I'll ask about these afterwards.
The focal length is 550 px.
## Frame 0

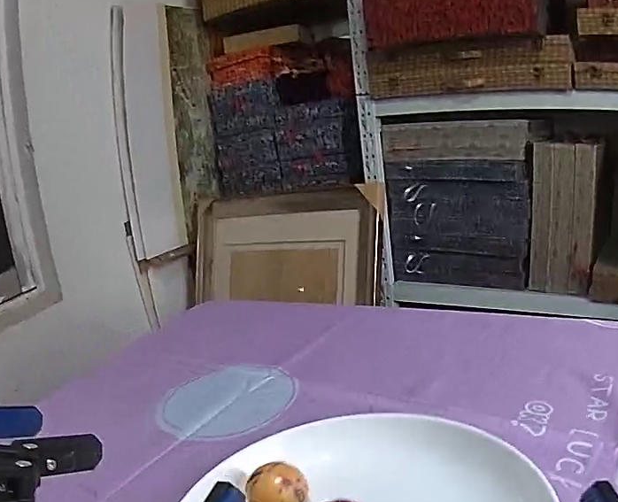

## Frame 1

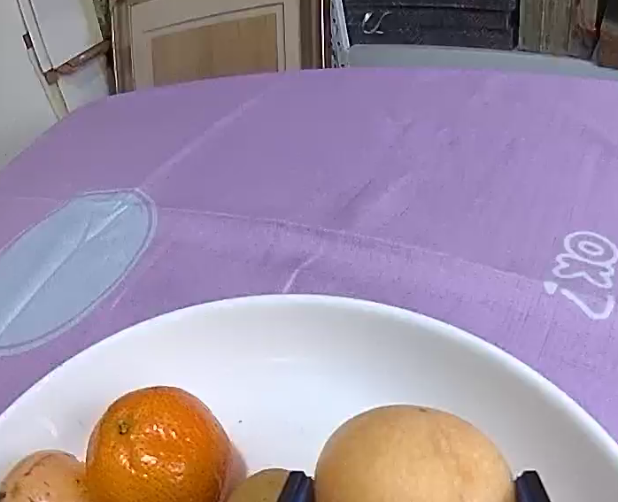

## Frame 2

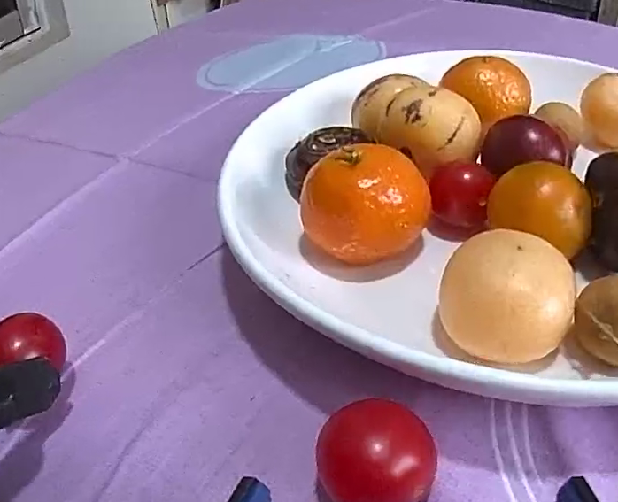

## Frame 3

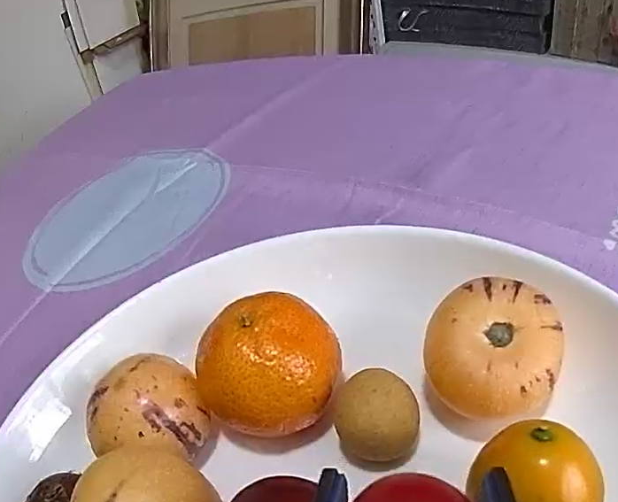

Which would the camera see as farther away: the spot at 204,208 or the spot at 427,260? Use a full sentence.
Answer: Of the pair the spot at 204,208 and the spot at 427,260, the one farther out is the spot at 204,208.
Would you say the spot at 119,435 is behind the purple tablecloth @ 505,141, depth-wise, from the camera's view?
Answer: no
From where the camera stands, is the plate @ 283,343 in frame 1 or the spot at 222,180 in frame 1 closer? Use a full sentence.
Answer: The nearer to the camera, of the plate @ 283,343 in frame 1 and the spot at 222,180 in frame 1, is the plate @ 283,343 in frame 1.
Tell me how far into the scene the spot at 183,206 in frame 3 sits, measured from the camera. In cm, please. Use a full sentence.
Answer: The range from the camera to the spot at 183,206 in frame 3 is 34 cm.
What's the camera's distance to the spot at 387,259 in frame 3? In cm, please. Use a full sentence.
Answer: The z-distance from the camera to the spot at 387,259 in frame 3 is 20 cm.
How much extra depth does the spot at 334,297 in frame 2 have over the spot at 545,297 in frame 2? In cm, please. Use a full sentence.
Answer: Relative to the camera, the spot at 334,297 in frame 2 is deeper than the spot at 545,297 in frame 2 by 5 cm.
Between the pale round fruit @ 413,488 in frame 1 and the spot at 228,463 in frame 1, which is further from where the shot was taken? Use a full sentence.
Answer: Of the spot at 228,463 in frame 1 and the pale round fruit @ 413,488 in frame 1, the camera is farther from the spot at 228,463 in frame 1.
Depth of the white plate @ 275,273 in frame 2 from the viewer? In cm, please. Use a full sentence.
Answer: The distance between the lens and the white plate @ 275,273 in frame 2 is 17 cm.
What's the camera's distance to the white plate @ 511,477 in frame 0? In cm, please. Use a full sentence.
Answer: From where the picture was taken, the white plate @ 511,477 in frame 0 is about 32 cm away.
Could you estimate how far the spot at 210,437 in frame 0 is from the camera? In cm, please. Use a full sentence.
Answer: The range from the camera to the spot at 210,437 in frame 0 is 49 cm.
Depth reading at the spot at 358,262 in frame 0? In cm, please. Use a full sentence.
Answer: From where the picture was taken, the spot at 358,262 in frame 0 is about 146 cm away.
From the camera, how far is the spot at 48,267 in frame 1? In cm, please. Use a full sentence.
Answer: The spot at 48,267 in frame 1 has a depth from the camera of 34 cm.
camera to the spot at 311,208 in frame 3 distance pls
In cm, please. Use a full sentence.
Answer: From the lens, the spot at 311,208 in frame 3 is about 31 cm away.
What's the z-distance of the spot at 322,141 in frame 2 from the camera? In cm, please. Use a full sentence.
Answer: The distance between the camera and the spot at 322,141 in frame 2 comes out to 23 cm.
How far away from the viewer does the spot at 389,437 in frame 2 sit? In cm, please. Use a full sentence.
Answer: The spot at 389,437 in frame 2 lies at roughly 12 cm from the camera.
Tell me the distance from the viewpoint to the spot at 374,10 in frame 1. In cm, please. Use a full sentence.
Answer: Relative to the camera, the spot at 374,10 in frame 1 sits at a depth of 115 cm.
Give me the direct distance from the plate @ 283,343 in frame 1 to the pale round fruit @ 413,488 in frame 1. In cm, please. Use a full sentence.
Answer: The distance from the plate @ 283,343 in frame 1 to the pale round fruit @ 413,488 in frame 1 is 9 cm.
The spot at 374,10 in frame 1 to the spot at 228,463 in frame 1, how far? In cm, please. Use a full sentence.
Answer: A straight line from the spot at 374,10 in frame 1 to the spot at 228,463 in frame 1 would be 117 cm long.
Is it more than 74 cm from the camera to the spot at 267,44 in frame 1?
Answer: yes
